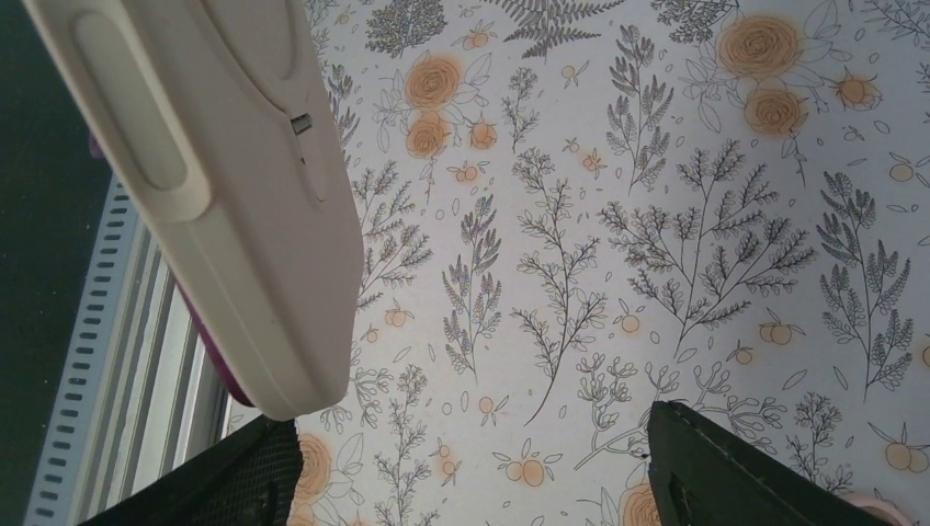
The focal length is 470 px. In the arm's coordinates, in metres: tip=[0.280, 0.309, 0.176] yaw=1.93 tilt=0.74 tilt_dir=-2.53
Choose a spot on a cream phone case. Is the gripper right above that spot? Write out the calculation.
Cream phone case: pixel (192, 71)
Going straight down, the gripper lands at: (549, 412)
Offset right in the image ~ -0.019 m
Offset up in the image ~ 0.043 m
Image right, in the arm's axes = (cos(yaw), sin(yaw)) = (cos(1.93), sin(1.93)) = (-0.352, 0.936)
Image up, in the arm's axes = (-sin(yaw), cos(yaw)) = (-0.936, -0.352)
Move = offset right * image right + offset up * image up = -0.019 * (-0.352, 0.936) + 0.043 * (-0.936, -0.352) = (-0.034, -0.033) m
Goal = tip + move = (0.280, 0.309) + (-0.034, -0.033) = (0.246, 0.276) m
Distance to move = sqrt((-0.034)**2 + (-0.033)**2) = 0.047 m
Lined up (within 0.02 m)? 0.047 >= 0.02, so no
